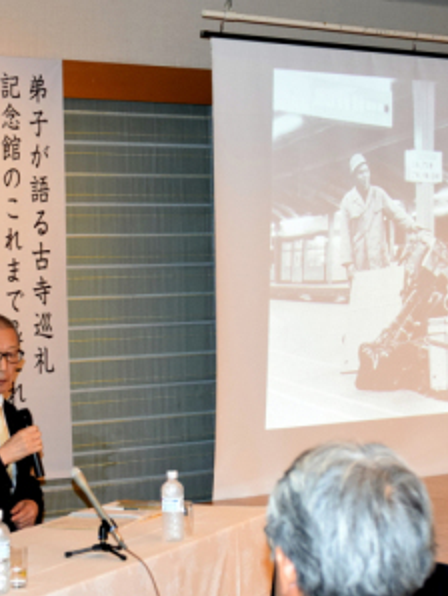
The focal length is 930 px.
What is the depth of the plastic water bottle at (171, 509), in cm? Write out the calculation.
Edge pixels: (170, 470), (174, 540)
Physical span across the view ≈ 21.0 cm
Span in pixels = sqrt((174 - 170)^2 + (540 - 470)^2) = 70 px
Distance from the camera = focal length * physical span / span in pixels = 930 * 21.0 / 70 = 279.0 cm
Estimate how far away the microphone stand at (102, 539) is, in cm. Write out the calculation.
Edge pixels: (64, 553), (126, 556)
Physical span across the view ≈ 16.8 cm
Span in pixels = sqrt((126 - 64)^2 + (556 - 553)^2) = 62 px
Distance from the camera = focal length * physical span / span in pixels = 930 * 16.8 / 62 = 252.0 cm
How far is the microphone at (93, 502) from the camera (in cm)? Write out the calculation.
Edge pixels: (77, 466), (77, 554)
Physical span across the view ≈ 23.8 cm
Span in pixels = 554 - 466 = 88 px
Distance from the camera = focal length * physical span / span in pixels = 930 * 23.8 / 88 = 251.5 cm
